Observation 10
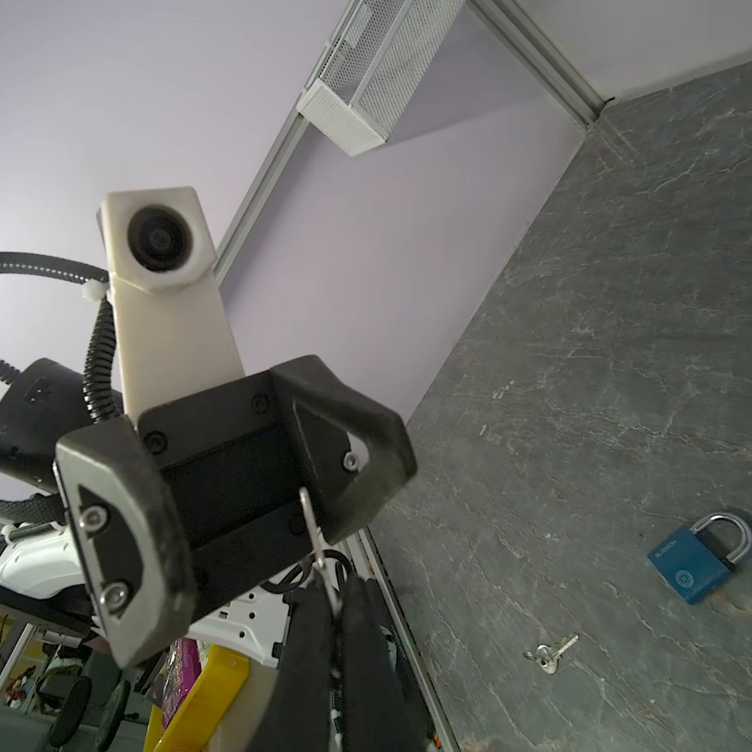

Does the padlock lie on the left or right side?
right
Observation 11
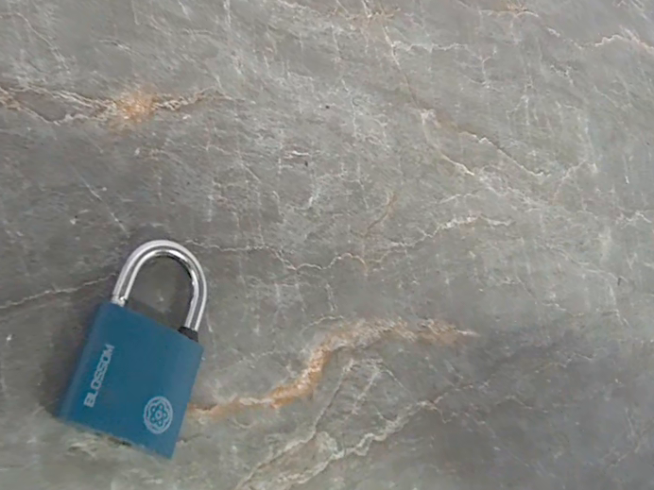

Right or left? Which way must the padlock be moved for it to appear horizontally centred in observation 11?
right
